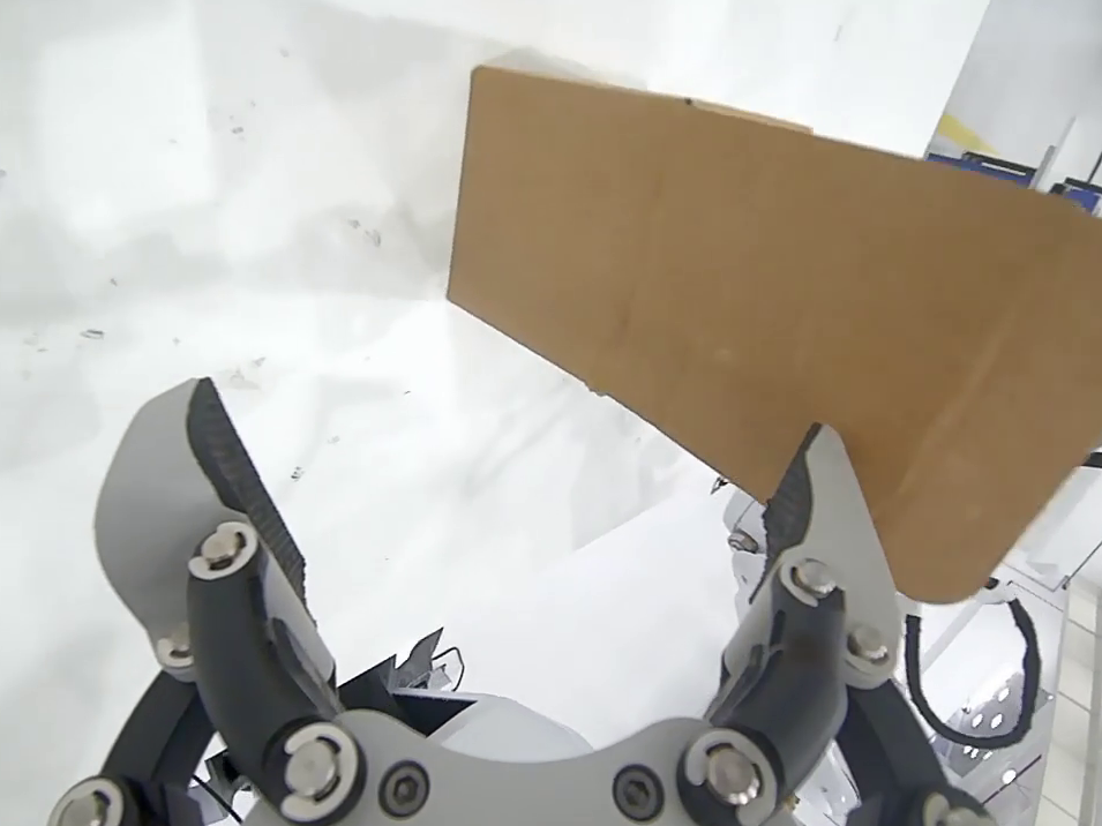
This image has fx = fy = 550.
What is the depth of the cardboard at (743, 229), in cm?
13.6
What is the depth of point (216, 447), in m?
0.10
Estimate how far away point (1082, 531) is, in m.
5.87
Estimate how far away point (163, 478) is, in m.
0.09
